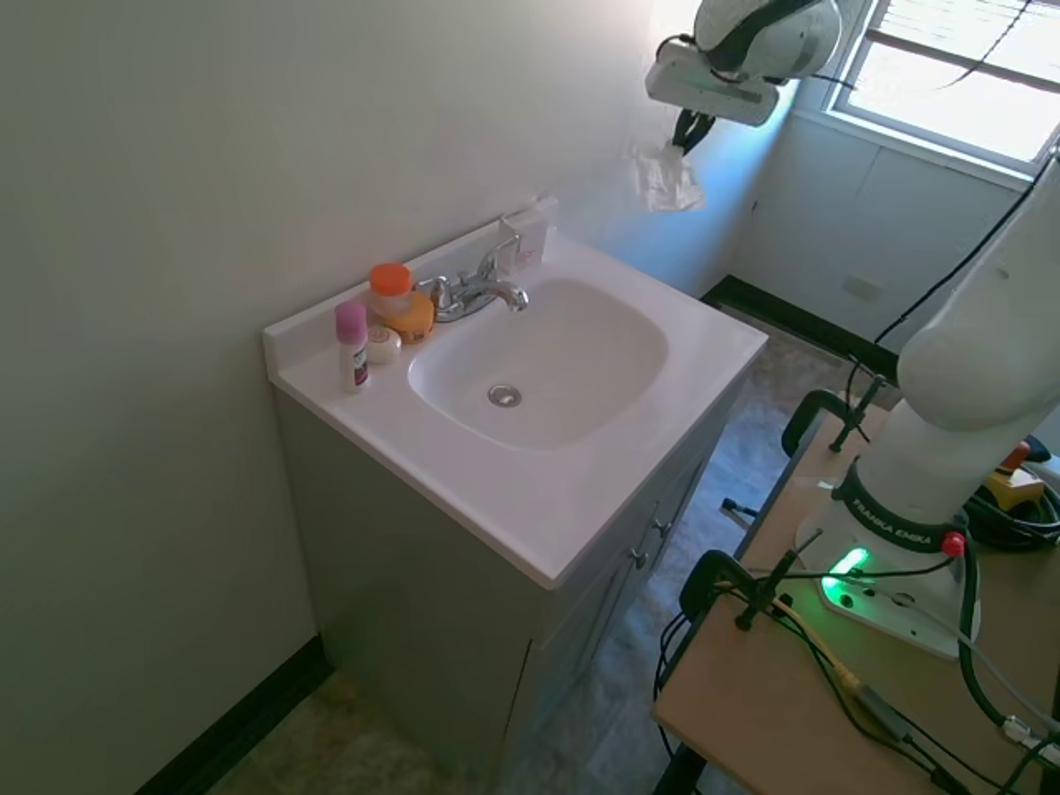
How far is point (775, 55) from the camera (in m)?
0.769
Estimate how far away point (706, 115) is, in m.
0.989
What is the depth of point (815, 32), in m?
0.764
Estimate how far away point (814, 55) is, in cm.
78.2
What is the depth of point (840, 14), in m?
0.773
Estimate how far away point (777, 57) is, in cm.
77.2
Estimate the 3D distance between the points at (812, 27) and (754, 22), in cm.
9.8
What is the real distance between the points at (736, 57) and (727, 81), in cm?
17.5
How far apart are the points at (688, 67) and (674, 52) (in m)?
0.028
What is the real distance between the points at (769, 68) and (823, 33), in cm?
6.8
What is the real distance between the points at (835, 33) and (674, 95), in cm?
23.4
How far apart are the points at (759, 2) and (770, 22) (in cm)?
2.4
